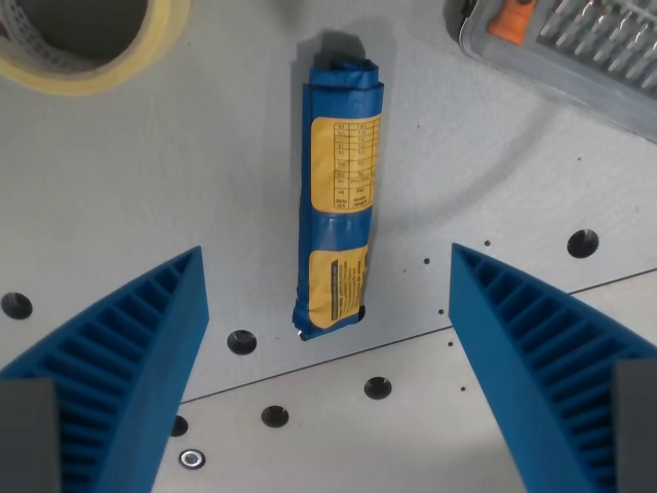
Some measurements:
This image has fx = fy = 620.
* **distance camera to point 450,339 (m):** 0.388
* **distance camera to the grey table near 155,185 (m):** 0.339
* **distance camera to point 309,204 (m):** 0.320
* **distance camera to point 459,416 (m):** 0.415
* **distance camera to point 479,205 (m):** 0.350
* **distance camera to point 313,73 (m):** 0.294
